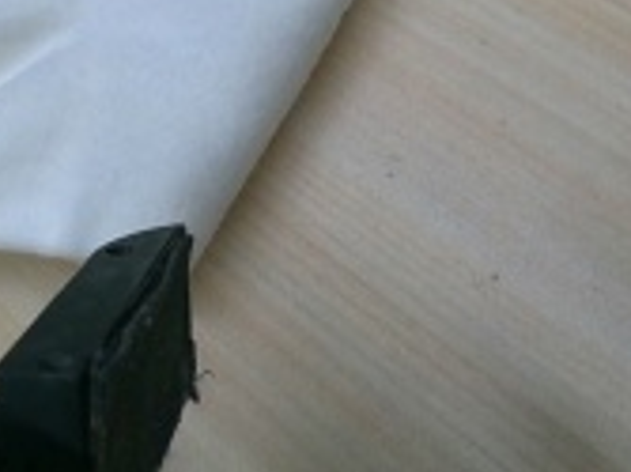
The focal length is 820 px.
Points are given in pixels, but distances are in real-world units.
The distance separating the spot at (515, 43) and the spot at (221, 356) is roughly 7.9 cm.
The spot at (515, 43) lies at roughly 15.1 cm from the camera.
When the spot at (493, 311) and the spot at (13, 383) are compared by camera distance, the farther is the spot at (493, 311).
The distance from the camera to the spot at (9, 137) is 14.0 cm.
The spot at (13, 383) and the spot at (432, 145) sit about 9.4 cm from each other.
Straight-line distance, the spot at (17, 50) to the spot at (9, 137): 1.6 cm.
